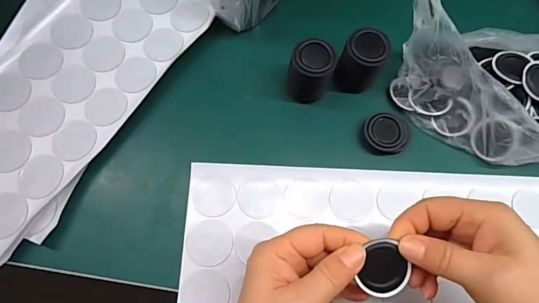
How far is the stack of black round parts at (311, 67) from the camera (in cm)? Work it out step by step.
Opposite edges: (318, 38), (302, 103)
Actual size ~ 6.3 cm
Apparent size = sqrt((318 - 302)**2 + (103 - 38)**2) = 67 px
Focal length ~ 370 px
Distance = focal length * actual size / apparent size = 370 * 6.3 / 67 = 34.8 cm
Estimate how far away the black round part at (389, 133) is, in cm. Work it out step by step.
Opposite edges: (363, 133), (410, 133)
Actual size ~ 4.4 cm
Apparent size = 410 - 363 = 47 px
Distance = focal length * actual size / apparent size = 370 * 4.4 / 47 = 34.6 cm
